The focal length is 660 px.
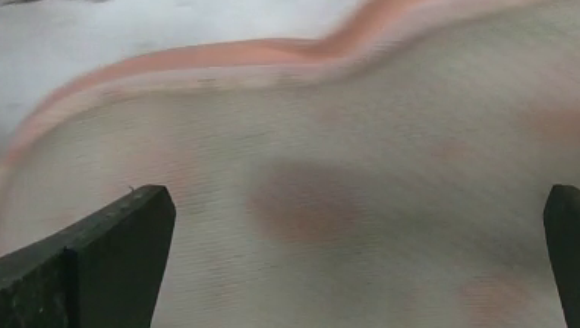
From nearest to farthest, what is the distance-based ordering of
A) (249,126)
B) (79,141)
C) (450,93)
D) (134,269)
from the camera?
(134,269), (450,93), (249,126), (79,141)

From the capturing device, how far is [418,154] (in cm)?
16.5

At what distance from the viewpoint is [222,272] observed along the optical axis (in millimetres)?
201

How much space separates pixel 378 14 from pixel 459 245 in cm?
6.3

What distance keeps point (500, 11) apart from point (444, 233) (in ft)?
0.19

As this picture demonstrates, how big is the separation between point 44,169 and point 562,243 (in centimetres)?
15.7

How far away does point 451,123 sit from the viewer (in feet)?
0.52

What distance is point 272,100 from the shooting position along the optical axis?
0.18 m

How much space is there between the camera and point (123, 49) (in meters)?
0.19

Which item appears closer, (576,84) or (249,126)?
(576,84)

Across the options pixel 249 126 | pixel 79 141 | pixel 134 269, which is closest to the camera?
pixel 134 269

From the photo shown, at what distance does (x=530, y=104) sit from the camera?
0.491 ft

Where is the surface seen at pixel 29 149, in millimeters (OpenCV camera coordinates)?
(-79, -5, 216)

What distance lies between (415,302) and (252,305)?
5.0 centimetres

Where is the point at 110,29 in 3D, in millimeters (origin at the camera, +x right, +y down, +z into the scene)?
(-49, -38, 191)

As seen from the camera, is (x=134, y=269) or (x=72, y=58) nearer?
(x=134, y=269)

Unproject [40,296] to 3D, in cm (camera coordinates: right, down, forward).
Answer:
(-3.4, 1.8, 9.9)

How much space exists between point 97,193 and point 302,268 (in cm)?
6.8

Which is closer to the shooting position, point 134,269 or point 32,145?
point 134,269

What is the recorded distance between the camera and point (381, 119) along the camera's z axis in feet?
0.55

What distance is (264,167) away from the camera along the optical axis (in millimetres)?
184

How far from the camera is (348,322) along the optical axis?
0.620 feet

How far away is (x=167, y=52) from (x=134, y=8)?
15 mm
